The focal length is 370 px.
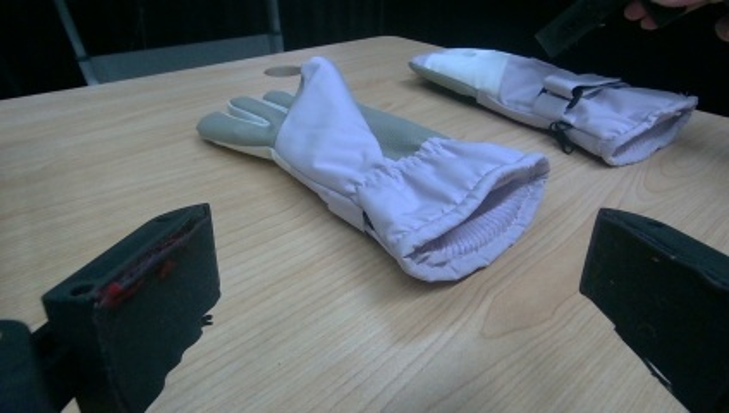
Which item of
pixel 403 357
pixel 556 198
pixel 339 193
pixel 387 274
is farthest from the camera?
pixel 556 198

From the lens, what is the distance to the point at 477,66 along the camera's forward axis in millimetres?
355

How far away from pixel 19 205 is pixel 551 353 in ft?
0.98

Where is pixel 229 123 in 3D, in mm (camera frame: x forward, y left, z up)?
(275, 100, 62)

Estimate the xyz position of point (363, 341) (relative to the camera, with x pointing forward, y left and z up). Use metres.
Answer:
(0.150, 0.000, -0.054)

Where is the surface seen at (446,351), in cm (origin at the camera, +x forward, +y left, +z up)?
(14.6, -3.2, -5.7)

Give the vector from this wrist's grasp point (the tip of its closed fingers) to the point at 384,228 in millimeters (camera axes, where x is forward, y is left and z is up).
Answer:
(57, 1, -2)

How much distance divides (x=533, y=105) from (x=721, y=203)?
14.3 centimetres

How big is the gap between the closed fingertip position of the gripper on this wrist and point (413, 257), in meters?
0.05

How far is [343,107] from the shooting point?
0.23m

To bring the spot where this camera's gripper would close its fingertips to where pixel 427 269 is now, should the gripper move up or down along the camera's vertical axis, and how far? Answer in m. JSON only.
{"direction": "down", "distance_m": 0.020}

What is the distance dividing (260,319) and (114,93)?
36.5cm

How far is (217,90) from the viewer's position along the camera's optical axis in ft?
1.32

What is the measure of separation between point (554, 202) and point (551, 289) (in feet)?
0.26

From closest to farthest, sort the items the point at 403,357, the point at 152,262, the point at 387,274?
the point at 152,262, the point at 403,357, the point at 387,274

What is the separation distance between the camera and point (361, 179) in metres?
0.19

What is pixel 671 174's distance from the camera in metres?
0.26

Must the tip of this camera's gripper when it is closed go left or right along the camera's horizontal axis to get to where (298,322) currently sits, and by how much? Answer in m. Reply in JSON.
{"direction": "left", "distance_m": 0.038}

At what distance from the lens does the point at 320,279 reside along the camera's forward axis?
17.7 cm

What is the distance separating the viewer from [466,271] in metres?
0.18

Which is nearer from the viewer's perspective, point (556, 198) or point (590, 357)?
point (590, 357)

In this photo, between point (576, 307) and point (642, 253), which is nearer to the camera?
point (642, 253)

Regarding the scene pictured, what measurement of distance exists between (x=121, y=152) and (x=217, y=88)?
153mm

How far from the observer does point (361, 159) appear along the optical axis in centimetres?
20.2

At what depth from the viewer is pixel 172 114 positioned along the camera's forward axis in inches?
13.65

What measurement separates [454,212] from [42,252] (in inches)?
8.26

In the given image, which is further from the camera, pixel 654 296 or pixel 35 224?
pixel 35 224
